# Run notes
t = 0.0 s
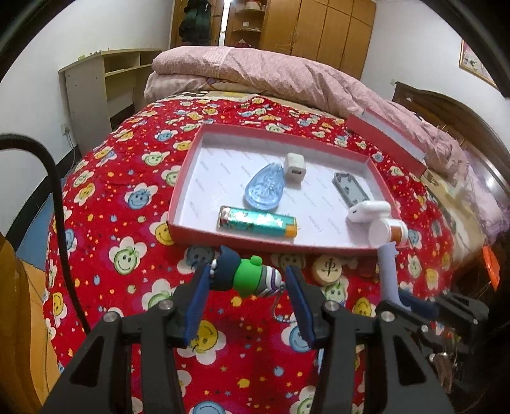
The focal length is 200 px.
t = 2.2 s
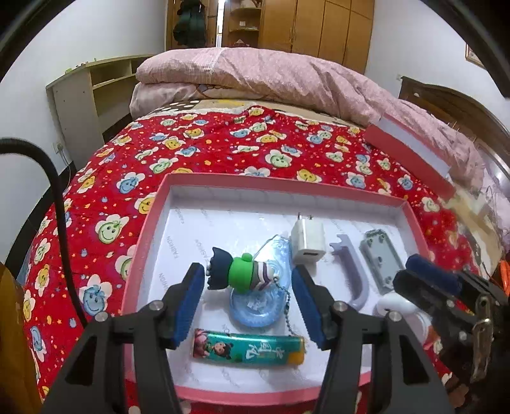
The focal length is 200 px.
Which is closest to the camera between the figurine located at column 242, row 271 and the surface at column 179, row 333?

surface at column 179, row 333

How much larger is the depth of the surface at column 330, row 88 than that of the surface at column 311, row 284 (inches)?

18.0

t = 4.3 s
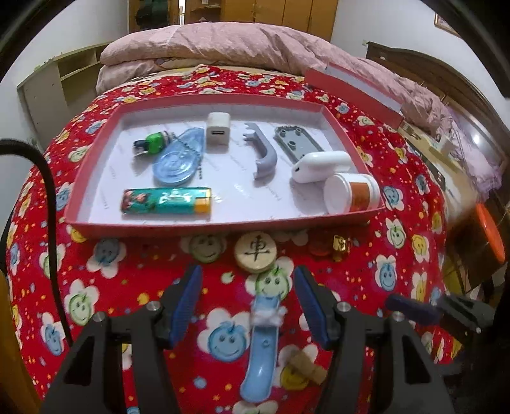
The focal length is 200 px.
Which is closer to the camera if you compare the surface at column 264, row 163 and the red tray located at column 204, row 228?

red tray located at column 204, row 228

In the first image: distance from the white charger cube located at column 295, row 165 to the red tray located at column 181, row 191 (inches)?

5.4

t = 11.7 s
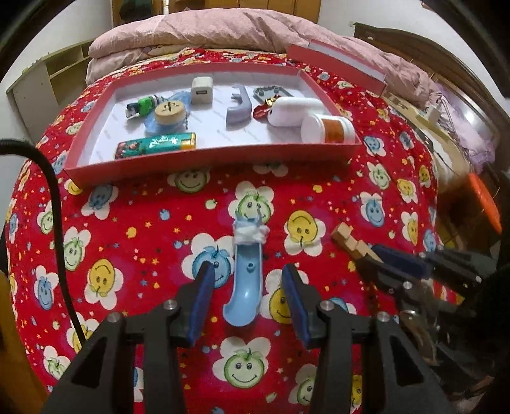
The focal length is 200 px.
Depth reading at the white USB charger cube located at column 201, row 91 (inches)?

7.2

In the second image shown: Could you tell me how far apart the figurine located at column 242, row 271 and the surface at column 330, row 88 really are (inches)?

28.8

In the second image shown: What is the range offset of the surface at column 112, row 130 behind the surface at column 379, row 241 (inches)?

50.0

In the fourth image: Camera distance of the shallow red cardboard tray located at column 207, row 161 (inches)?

5.8

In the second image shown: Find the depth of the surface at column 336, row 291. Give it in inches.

5.9

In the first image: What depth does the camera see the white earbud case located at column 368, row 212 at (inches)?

7.6

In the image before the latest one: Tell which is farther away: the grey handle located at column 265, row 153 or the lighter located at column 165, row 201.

grey handle

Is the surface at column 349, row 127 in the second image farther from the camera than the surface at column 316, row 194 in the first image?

Yes.

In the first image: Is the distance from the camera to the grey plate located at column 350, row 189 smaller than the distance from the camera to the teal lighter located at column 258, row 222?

No.

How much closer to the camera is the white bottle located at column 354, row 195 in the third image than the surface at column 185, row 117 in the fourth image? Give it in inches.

1.7

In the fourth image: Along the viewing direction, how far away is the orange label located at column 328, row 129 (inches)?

5.9

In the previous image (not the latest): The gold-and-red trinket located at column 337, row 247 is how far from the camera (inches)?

5.7

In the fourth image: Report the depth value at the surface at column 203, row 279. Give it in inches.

4.0

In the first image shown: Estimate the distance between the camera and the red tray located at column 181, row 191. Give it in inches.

7.6

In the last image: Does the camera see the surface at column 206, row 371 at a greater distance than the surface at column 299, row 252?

No.

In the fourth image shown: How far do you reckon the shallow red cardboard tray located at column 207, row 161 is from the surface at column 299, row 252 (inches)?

3.9

